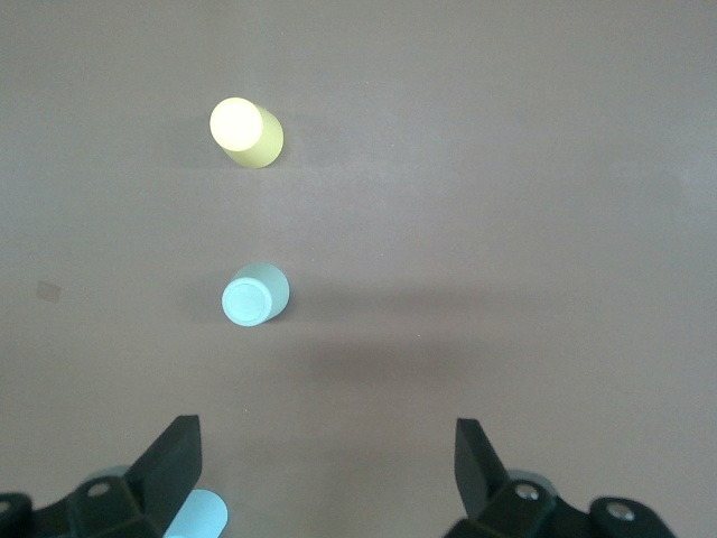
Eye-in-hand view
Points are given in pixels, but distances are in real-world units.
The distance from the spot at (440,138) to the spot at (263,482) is 52.3 cm.
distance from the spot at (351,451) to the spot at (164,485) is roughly 51.4 cm
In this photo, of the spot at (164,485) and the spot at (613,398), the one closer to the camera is the spot at (164,485).
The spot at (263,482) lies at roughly 60.3 cm from the camera.
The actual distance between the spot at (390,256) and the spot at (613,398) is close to 36.5 cm.
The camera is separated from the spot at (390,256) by 56.5 cm.
